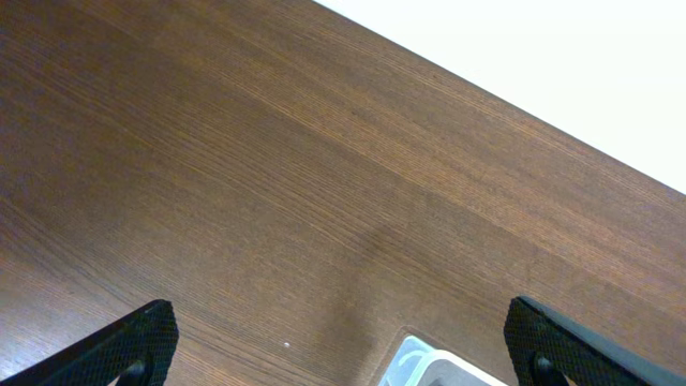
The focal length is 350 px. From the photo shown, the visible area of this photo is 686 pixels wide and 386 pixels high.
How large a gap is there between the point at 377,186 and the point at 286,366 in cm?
22.4

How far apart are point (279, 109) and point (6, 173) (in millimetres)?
307

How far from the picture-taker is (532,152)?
43.6 cm

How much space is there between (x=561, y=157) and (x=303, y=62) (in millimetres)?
345

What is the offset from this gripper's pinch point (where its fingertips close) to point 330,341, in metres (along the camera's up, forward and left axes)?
(-0.129, 0.288, 0.014)

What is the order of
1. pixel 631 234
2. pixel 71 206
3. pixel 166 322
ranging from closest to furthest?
pixel 166 322 < pixel 71 206 < pixel 631 234

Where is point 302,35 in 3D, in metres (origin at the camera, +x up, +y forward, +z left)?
(0.198, 0.434, 0.052)

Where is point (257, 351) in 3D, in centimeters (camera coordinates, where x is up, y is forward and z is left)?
(-17.0, 37.5, 9.4)

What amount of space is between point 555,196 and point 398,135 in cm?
21.1

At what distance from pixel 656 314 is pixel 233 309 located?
50.1 centimetres

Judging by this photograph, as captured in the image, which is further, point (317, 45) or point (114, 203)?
point (317, 45)

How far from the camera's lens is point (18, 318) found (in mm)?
361

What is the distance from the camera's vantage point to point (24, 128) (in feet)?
1.28

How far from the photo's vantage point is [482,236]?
1.360 ft

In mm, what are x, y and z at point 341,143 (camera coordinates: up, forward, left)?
(61, 418, 4)

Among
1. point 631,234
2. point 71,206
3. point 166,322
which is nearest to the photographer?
point 166,322

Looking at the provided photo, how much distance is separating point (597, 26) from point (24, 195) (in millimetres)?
719

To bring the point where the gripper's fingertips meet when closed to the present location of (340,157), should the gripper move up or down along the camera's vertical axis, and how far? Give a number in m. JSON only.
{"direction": "up", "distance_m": 0.077}

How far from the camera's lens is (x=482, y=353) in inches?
15.51

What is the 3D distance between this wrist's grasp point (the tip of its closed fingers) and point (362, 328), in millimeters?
316

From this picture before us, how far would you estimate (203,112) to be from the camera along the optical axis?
409 mm

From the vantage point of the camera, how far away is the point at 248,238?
392mm

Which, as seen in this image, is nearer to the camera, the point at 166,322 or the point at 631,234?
the point at 166,322

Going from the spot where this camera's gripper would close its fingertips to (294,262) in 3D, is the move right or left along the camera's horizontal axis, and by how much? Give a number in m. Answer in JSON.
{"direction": "left", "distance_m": 0.056}

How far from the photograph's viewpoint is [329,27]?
43.8 cm

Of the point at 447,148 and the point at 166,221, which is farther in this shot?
the point at 447,148

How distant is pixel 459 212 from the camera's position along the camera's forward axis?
0.42 m
